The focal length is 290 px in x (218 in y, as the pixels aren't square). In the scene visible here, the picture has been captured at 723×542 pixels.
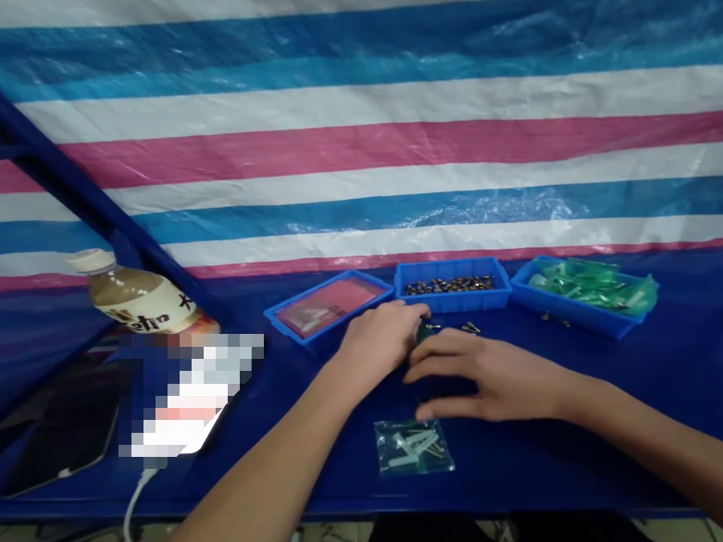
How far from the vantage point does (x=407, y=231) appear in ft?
1.633

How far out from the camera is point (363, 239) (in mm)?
516

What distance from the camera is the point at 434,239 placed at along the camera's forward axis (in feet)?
1.611

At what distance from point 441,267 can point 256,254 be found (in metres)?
0.338

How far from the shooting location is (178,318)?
38.3 centimetres

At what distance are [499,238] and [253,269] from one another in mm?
444

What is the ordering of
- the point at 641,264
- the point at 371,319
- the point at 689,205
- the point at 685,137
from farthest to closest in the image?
the point at 641,264, the point at 689,205, the point at 685,137, the point at 371,319

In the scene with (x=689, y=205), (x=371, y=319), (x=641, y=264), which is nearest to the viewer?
(x=371, y=319)

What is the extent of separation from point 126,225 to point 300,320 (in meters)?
0.350

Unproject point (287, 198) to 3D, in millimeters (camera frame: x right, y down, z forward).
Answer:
(-113, -150, 495)

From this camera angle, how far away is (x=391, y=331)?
0.278m

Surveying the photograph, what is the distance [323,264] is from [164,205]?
25.8 centimetres

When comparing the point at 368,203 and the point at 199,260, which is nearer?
the point at 368,203

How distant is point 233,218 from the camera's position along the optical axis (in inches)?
20.61

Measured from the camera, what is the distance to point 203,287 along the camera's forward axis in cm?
64.0

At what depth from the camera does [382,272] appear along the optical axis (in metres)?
0.531

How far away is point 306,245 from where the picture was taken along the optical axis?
540mm

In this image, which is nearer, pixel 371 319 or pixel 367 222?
pixel 371 319

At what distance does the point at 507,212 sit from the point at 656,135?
222 mm

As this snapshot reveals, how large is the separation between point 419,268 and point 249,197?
300 mm

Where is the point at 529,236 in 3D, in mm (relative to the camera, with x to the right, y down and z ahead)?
(288, -79, 462)

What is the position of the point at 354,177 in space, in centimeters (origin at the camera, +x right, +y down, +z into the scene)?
(-0.7, -19.2, 46.8)
